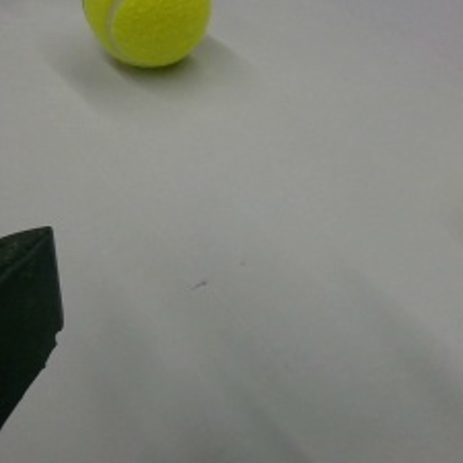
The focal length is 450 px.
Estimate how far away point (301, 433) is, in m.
0.137
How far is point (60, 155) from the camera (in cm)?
20.3
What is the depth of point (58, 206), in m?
0.184
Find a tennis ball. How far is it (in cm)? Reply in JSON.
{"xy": [147, 5], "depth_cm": 20.9}
